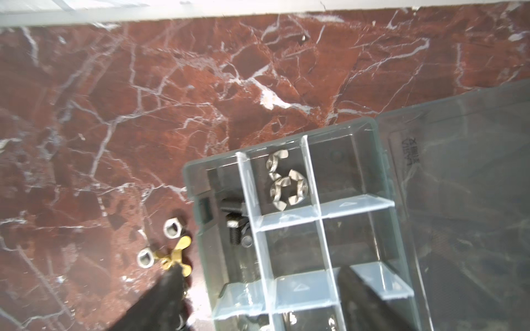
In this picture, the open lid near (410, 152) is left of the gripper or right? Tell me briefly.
Right.
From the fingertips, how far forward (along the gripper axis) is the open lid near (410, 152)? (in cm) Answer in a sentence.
I'd say 13.3 cm.
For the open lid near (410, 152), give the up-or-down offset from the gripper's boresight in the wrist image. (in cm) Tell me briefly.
Target offset 0.6 cm up.
